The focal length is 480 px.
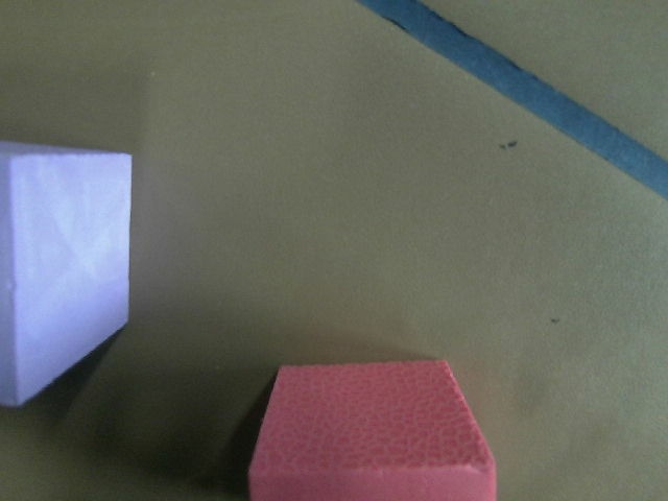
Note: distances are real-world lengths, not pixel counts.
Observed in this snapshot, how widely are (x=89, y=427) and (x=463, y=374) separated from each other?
14.1 cm

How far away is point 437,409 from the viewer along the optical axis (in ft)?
0.46

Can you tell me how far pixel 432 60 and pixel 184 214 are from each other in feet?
0.32

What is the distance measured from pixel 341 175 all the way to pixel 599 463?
0.14m

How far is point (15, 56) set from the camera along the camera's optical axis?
0.16 metres

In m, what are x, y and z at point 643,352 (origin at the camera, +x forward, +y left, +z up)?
(0.173, -0.111, -0.037)

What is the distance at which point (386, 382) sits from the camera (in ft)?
0.52

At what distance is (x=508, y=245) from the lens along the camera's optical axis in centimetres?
16.6

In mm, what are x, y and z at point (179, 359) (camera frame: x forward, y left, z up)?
(175, 57, -40)

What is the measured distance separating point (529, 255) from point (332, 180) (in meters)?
0.07

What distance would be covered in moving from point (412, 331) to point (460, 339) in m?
0.02

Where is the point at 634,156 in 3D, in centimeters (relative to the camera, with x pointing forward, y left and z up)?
(15.9, -9.9, 3.1)

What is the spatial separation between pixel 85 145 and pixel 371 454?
0.13 m

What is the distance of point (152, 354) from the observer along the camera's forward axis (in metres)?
0.17

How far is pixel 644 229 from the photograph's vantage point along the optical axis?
0.16 meters

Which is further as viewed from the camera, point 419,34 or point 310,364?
point 310,364

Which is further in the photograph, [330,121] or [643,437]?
[643,437]

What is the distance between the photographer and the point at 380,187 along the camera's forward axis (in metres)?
0.16

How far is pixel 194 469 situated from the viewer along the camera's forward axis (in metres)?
0.18

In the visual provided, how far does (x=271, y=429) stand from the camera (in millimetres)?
135

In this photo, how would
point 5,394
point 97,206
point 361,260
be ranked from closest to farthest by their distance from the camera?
point 5,394, point 97,206, point 361,260

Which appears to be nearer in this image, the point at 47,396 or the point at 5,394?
the point at 5,394

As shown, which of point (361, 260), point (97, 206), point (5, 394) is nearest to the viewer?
point (5, 394)
